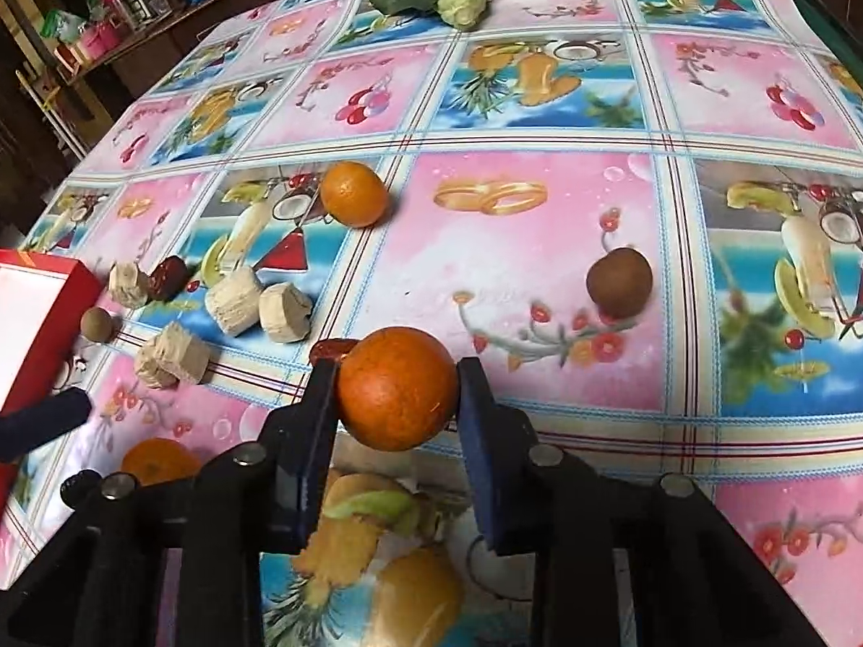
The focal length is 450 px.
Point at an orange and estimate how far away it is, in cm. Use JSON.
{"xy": [397, 388], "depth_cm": 10.0}
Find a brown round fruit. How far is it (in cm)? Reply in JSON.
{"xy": [617, 277], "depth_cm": 13.6}
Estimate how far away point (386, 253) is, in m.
0.20
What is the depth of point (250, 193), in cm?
27.1
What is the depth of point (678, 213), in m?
0.16
